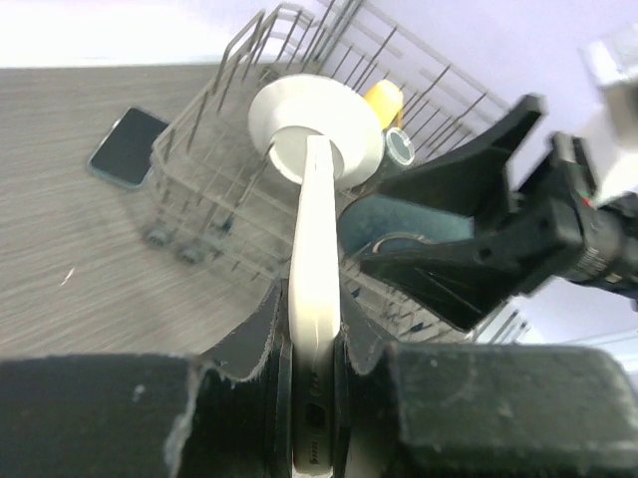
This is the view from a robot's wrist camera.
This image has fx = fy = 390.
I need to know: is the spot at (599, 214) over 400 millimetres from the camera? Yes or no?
No.

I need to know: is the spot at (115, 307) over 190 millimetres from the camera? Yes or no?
Yes.

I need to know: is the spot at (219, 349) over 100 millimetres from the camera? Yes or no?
No.

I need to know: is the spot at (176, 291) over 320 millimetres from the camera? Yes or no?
Yes.

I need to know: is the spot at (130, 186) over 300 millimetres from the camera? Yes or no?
Yes.

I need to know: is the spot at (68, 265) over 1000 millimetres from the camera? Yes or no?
No.

